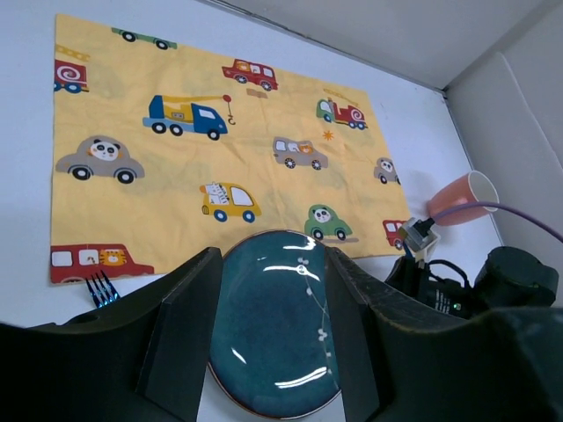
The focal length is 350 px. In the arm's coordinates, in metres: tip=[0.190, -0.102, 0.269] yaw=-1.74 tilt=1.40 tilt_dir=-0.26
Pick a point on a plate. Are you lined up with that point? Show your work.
Plate: at (273, 360)
Where the gripper would land if lowered straight down: (162, 337)
Gap right in the picture: about 0.128 m
Gap up in the picture: about -0.018 m
Picture right, in the arm's axes = (cos(yaw), sin(yaw)) = (cos(-1.74), sin(-1.74)) = (-0.168, -0.986)
Picture up, in the arm's axes = (-sin(yaw), cos(yaw)) = (0.986, -0.168)
Move = gap right * picture right + gap up * picture up = 0.128 * (-0.168, -0.986) + (-0.018) * (0.986, -0.168) = (-0.039, -0.123) m
Goal = tip + move = (0.190, -0.102) + (-0.039, -0.123) = (0.151, -0.225) m
Length of the move = sqrt((-0.039)^2 + (-0.123)^2) = 0.129 m
Lined up (within 0.02 m)? 0.129 >= 0.02, so no
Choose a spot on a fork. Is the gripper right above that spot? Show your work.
Fork: at (104, 294)
Where the gripper would land if lowered straight down: (162, 337)
Gap right in the picture: about -0.064 m
Gap up in the picture: about 0.036 m
Picture right, in the arm's axes = (cos(yaw), sin(yaw)) = (cos(-1.74), sin(-1.74)) = (-0.168, -0.986)
Picture up, in the arm's axes = (-sin(yaw), cos(yaw)) = (0.986, -0.168)
Move = gap right * picture right + gap up * picture up = -0.064 * (-0.168, -0.986) + 0.036 * (0.986, -0.168) = (0.046, 0.057) m
Goal = tip + move = (0.190, -0.102) + (0.046, 0.057) = (0.236, -0.045) m
Length of the move = sqrt(0.046^2 + 0.057^2) = 0.073 m
Lined up (within 0.02 m)? 0.073 >= 0.02, so no
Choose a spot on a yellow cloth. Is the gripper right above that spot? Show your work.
Yellow cloth: at (188, 176)
Where the gripper would land if lowered straight down: (162, 337)
Gap right in the picture: about 0.001 m
Gap up in the picture: about 0.200 m
Picture right, in the arm's axes = (cos(yaw), sin(yaw)) = (cos(-1.74), sin(-1.74)) = (-0.168, -0.986)
Picture up, in the arm's axes = (-sin(yaw), cos(yaw)) = (0.986, -0.168)
Move = gap right * picture right + gap up * picture up = 0.001 * (-0.168, -0.986) + 0.200 * (0.986, -0.168) = (0.197, -0.035) m
Goal = tip + move = (0.190, -0.102) + (0.197, -0.035) = (0.387, -0.137) m
Length of the move = sqrt(0.197^2 + (-0.035)^2) = 0.200 m
Lined up (within 0.02 m)? 0.200 >= 0.02, so no
